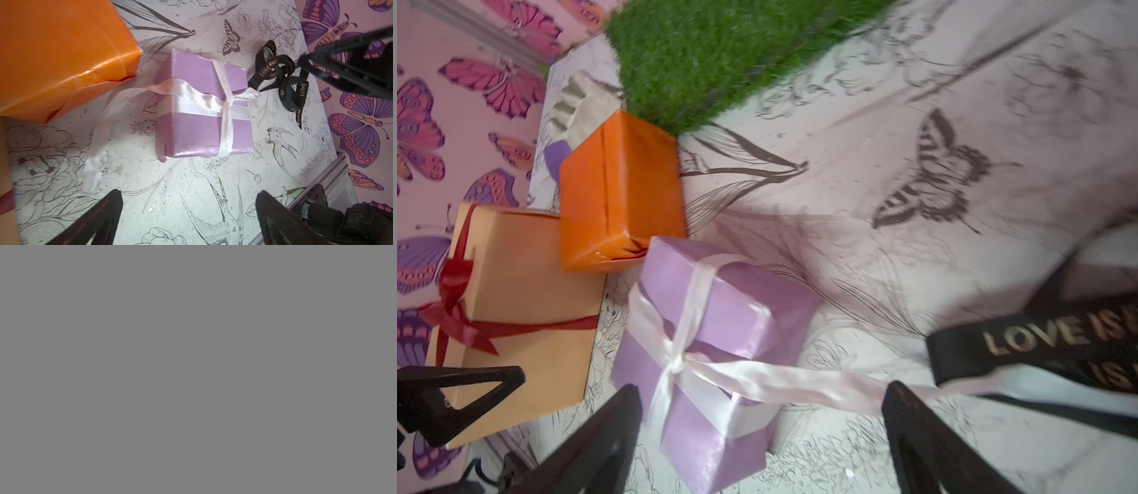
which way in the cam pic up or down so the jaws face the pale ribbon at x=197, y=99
Camera frame says up.

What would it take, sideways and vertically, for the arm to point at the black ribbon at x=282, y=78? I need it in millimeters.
Adjust 267 mm to the right and 10 mm up.

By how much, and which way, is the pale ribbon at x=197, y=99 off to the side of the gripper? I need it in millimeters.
Looks like 10 mm to the right.

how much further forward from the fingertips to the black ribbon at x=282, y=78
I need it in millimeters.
340 mm from the fingertips.

